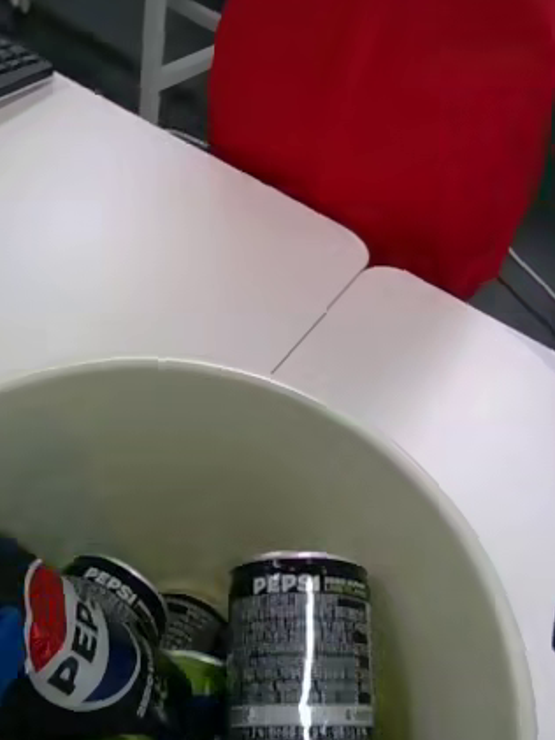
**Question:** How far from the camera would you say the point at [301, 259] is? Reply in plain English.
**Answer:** It's about 67.2 cm away.

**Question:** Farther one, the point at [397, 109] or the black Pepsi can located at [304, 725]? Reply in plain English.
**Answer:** The point at [397, 109], it's more distant.

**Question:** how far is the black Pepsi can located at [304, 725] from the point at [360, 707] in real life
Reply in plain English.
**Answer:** My estimate is 2.1 cm.

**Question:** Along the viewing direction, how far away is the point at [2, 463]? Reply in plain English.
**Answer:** About 24.0 cm from the camera.

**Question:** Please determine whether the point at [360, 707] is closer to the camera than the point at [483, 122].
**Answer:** Yes.

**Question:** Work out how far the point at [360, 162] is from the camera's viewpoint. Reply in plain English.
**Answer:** It's about 69.2 cm away.

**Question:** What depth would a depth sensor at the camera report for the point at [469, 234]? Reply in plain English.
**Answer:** About 73.3 cm.

